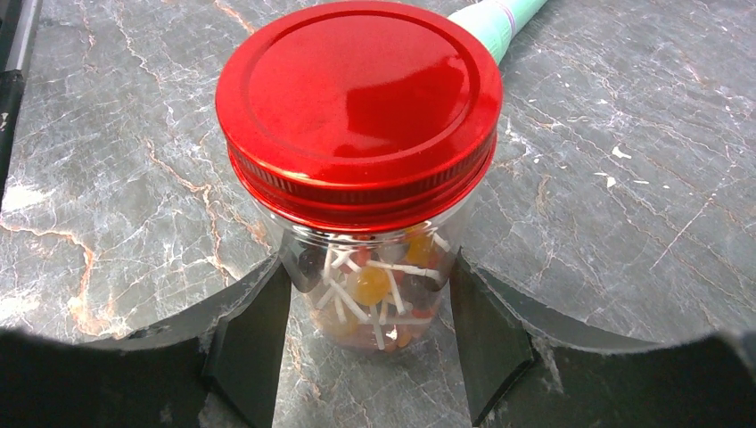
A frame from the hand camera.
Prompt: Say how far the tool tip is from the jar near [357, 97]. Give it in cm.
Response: It measures 8.1 cm.

